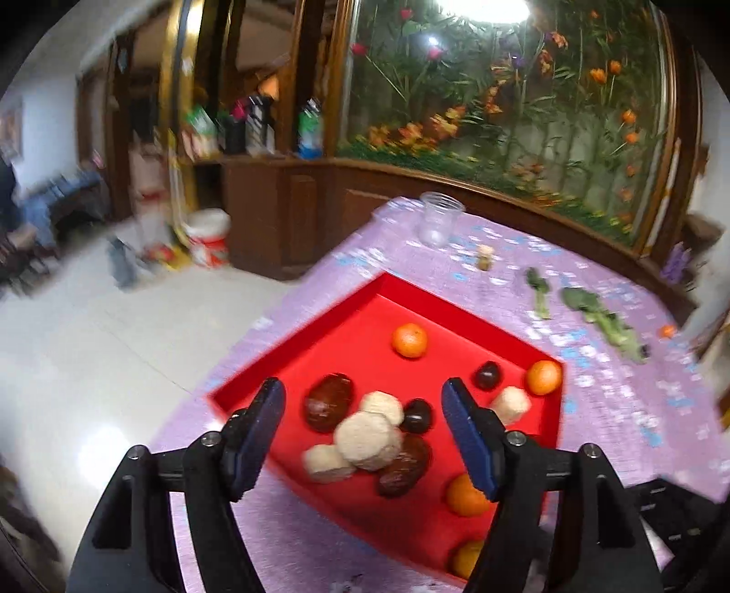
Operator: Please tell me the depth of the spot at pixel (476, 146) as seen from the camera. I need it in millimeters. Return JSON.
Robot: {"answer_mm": 1109}
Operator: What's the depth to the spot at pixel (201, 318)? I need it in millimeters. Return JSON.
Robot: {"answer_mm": 1337}
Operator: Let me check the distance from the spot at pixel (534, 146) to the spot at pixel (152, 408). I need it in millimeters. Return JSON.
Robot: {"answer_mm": 2102}
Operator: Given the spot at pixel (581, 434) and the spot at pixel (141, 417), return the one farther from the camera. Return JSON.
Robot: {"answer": "spot at pixel (141, 417)"}
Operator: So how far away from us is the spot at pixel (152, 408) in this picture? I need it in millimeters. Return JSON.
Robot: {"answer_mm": 875}
